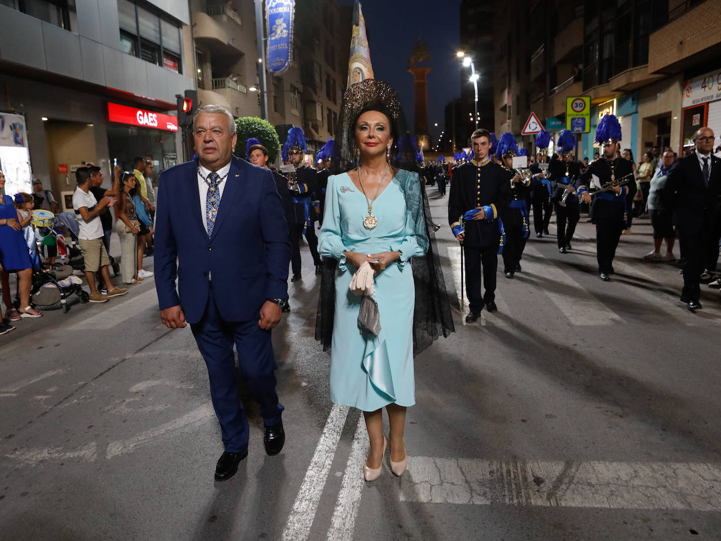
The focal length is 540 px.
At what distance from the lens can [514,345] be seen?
18.5ft

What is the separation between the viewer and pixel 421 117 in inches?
2839

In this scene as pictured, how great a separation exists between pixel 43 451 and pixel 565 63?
116 ft

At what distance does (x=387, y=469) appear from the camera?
10.9 ft

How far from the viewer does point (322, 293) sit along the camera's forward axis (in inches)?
130

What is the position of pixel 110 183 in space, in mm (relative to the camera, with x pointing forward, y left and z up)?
(19791, 9141, 3167)

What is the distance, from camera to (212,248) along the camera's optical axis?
10.1 ft

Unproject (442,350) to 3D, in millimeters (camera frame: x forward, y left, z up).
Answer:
(5552, -845, -823)

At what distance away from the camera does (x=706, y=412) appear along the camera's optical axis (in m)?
3.95

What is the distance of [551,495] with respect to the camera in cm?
299

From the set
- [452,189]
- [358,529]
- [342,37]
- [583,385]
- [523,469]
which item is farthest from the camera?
[342,37]

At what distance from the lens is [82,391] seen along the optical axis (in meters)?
4.80

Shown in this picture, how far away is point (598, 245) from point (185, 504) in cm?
763

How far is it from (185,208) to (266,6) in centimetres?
1903

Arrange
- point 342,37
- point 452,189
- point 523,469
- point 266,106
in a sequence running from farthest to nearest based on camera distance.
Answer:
point 342,37 > point 266,106 > point 452,189 > point 523,469

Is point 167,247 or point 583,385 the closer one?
point 167,247

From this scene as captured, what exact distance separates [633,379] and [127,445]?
4053 millimetres

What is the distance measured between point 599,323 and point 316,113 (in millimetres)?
43460

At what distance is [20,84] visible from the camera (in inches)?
622

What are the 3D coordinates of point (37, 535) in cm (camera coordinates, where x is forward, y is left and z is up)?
(281, 168, -138)

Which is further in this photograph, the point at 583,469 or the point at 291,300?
the point at 291,300

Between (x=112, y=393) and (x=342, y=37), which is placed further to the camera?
(x=342, y=37)

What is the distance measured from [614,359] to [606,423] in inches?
57.6
